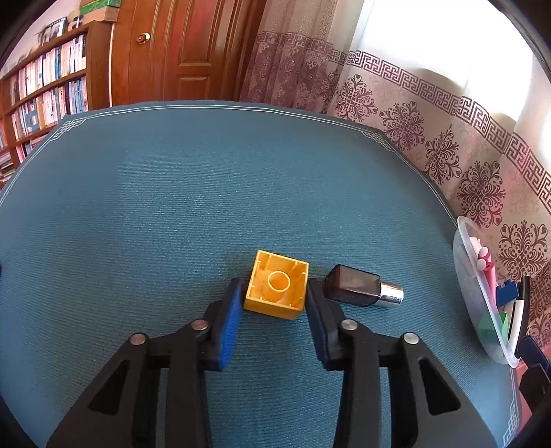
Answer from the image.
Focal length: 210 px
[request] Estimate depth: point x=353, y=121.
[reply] The depth is 0.481 m.
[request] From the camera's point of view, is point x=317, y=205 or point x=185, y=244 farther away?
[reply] point x=317, y=205
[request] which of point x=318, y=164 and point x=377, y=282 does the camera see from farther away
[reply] That would be point x=318, y=164.
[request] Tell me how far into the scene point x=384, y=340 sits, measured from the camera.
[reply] Looks like 0.071 m.
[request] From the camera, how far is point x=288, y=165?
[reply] Maybe 0.234 m.
